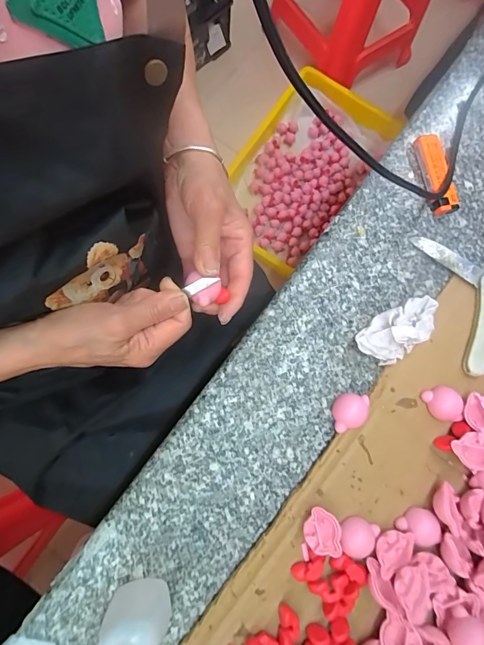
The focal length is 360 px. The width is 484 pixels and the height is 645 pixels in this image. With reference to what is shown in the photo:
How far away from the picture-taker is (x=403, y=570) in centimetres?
27.1

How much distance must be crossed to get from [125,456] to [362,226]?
35.1 cm

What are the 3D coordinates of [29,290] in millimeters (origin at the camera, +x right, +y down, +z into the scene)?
(-136, -20, 230)

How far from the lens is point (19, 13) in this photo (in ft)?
0.530

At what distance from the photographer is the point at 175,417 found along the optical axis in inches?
16.45

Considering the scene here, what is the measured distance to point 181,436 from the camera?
0.305m

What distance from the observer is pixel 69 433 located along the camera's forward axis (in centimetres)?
36.5

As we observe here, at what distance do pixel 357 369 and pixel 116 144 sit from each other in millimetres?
258

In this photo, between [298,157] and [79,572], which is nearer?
[79,572]

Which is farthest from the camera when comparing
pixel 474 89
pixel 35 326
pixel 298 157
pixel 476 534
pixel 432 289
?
pixel 298 157

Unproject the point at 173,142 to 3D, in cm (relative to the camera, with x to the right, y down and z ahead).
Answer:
(-5.9, -15.5, 31.0)

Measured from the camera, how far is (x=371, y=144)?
1251 millimetres

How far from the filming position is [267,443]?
309mm

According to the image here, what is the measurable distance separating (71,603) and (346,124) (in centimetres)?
138.0

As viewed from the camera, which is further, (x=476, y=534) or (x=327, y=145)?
(x=327, y=145)

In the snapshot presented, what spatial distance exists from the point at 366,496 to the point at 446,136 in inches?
14.39

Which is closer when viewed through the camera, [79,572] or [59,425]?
[79,572]

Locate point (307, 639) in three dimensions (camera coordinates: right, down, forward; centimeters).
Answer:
(5.0, 24.1, 27.4)

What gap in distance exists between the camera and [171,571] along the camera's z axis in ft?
0.942

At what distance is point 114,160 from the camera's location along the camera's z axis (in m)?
0.215

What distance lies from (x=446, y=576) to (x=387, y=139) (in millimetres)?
1214

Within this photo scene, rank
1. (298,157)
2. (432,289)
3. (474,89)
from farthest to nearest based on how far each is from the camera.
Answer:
(298,157)
(474,89)
(432,289)
